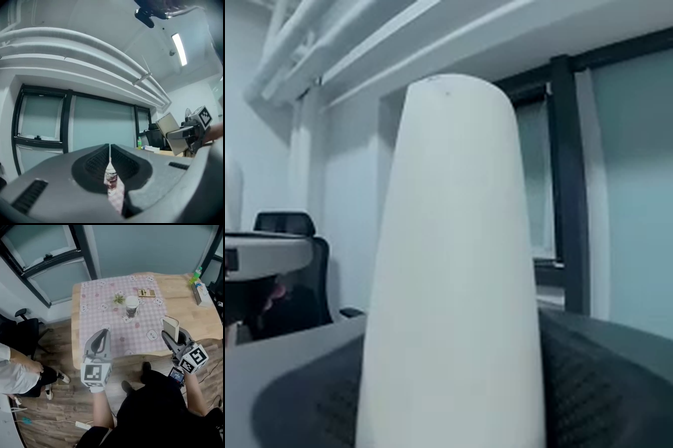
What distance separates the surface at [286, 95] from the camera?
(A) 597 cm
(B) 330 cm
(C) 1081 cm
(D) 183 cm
(D) 183 cm
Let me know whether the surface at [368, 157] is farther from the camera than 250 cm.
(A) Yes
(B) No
(B) No
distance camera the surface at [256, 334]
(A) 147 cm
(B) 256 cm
(A) 147 cm
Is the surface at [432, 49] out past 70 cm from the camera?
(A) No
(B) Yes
(B) Yes
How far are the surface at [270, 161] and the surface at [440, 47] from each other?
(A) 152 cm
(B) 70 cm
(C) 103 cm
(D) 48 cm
(A) 152 cm
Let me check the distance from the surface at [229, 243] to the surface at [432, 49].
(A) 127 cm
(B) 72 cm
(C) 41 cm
(A) 127 cm
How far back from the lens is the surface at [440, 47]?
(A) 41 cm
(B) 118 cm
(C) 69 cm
(B) 118 cm
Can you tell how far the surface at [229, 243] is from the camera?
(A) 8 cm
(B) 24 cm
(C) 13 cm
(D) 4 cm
(B) 24 cm
